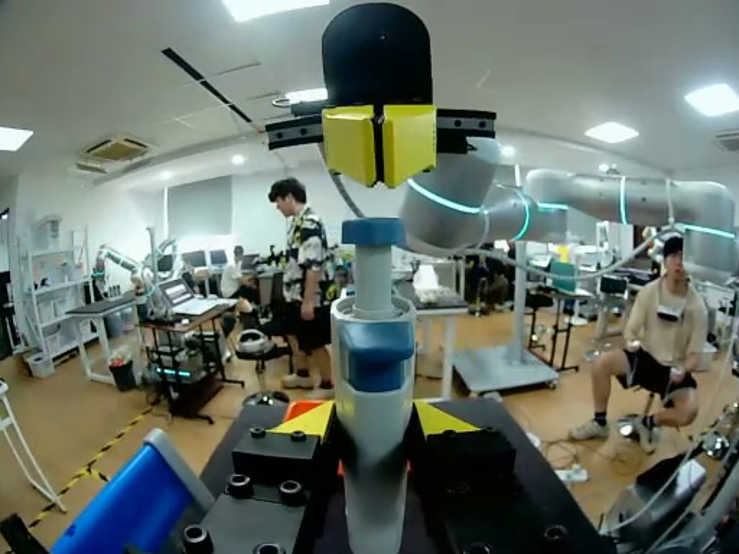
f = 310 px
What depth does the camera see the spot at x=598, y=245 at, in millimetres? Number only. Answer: 3987
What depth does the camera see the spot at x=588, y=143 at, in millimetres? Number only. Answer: 3513
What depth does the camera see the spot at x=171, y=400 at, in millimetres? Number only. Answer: 1758
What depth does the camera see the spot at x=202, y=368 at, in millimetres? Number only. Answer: 2330
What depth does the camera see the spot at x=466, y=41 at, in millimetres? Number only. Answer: 1672
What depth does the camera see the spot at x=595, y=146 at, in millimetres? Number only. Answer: 3532
